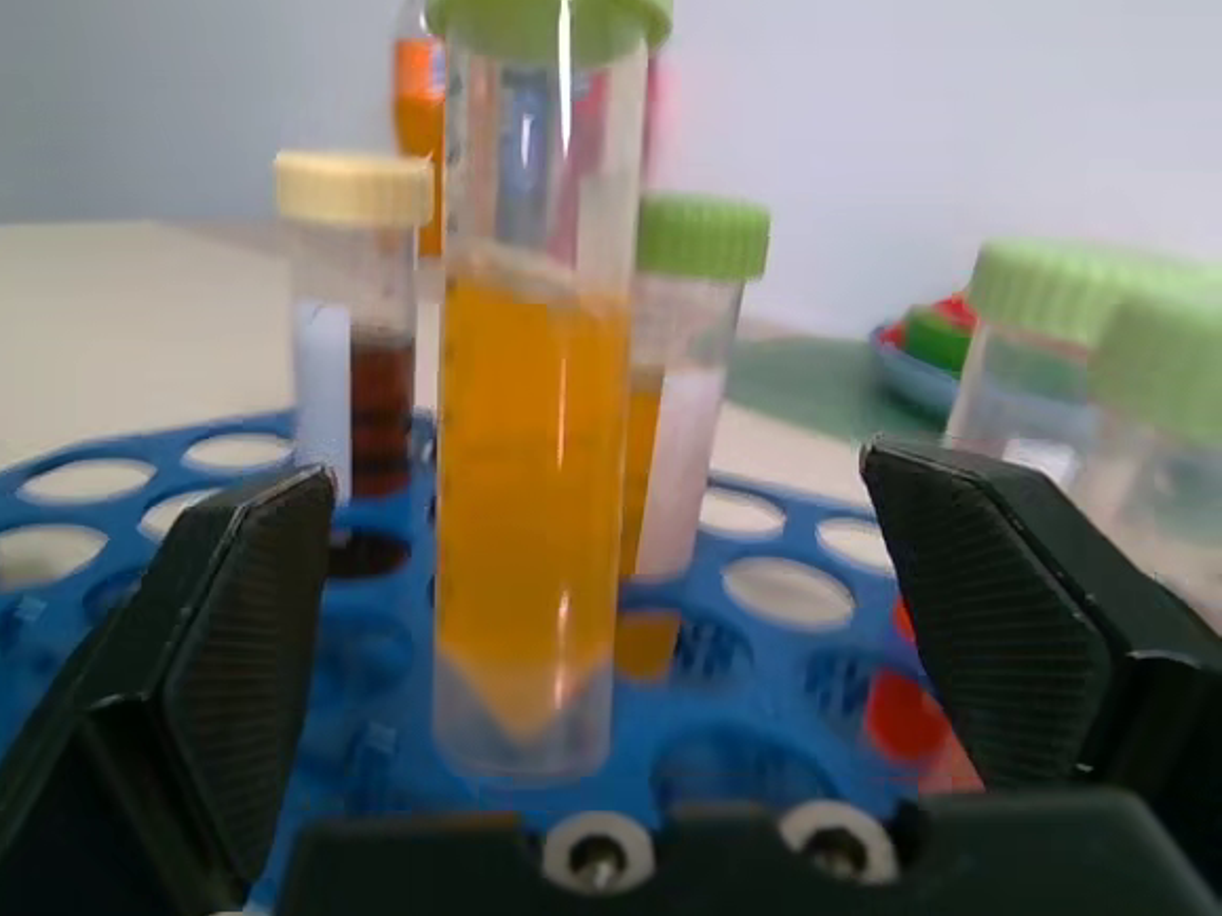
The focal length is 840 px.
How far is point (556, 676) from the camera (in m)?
0.119
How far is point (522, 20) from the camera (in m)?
0.098
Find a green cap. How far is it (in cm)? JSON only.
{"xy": [695, 235], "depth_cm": 14.6}
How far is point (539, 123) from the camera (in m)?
0.101
